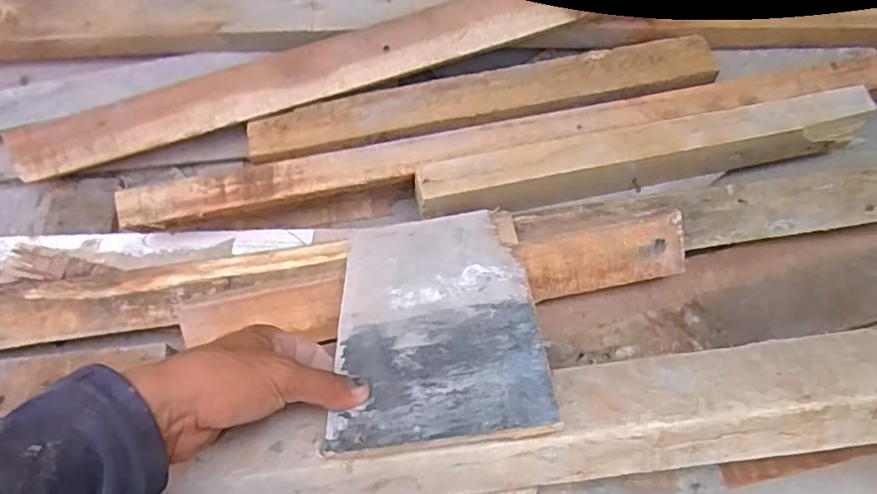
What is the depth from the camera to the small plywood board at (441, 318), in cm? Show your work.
Edge pixels: (441, 217), (441, 447)
Actual size parallel to the image plane ≈ 17.9 cm
Size in the image = 447 − 217 = 230 px
Focal length ≈ 620 px
Depth = focal length × actual size ÷ size in the image = 620 × 17.9 ÷ 230 = 48.3 cm
